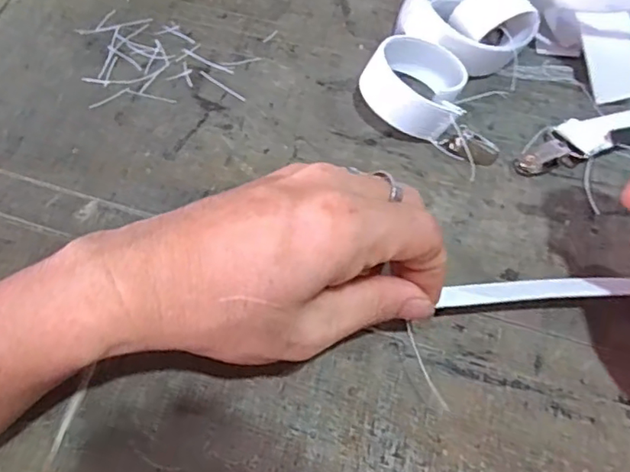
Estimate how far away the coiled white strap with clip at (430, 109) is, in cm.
32.2
